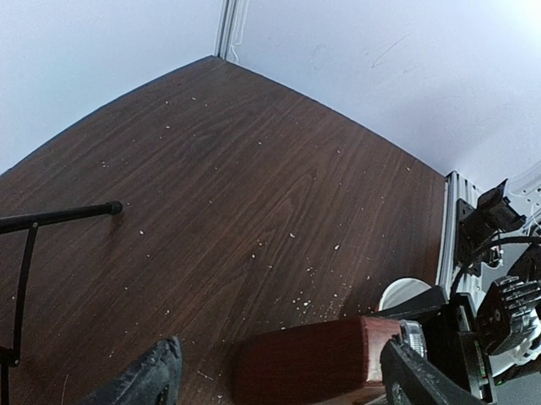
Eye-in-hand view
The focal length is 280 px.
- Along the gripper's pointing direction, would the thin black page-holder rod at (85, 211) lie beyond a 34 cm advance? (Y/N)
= N
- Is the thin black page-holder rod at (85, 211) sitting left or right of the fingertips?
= left
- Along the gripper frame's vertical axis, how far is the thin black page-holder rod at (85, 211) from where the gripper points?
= down by 2.9 cm
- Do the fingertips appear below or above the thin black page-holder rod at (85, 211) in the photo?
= below
